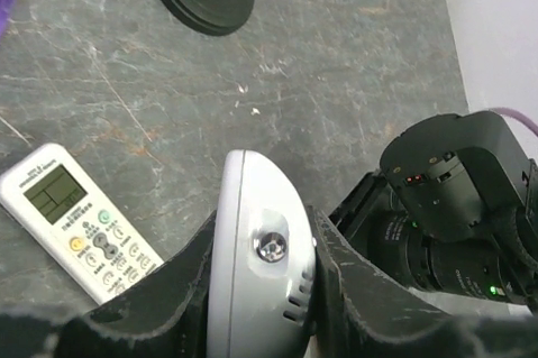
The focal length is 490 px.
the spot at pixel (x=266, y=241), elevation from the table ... 10.0 in
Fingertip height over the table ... 8.4 in
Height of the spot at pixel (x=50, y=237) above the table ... 0.8 in
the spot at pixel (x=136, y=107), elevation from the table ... 0.0 in
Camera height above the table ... 12.7 in
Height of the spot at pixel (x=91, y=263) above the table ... 0.9 in
